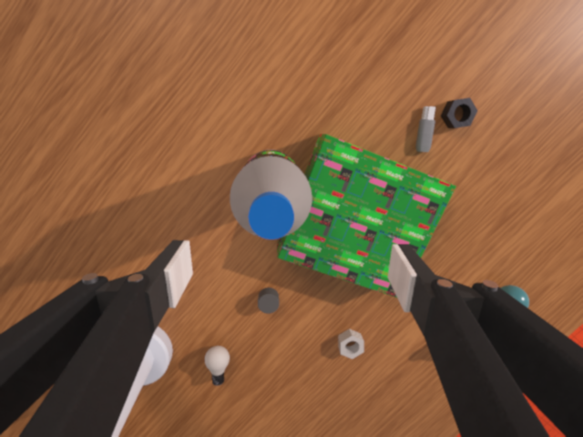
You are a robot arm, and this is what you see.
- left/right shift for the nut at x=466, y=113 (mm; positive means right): 209
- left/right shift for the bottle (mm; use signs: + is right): -13
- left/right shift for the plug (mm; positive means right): 159
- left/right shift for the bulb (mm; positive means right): -98
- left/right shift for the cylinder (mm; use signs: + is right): -31
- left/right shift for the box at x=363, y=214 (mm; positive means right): 81
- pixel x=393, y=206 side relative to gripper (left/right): right
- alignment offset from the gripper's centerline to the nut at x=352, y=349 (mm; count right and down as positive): (86, 279)
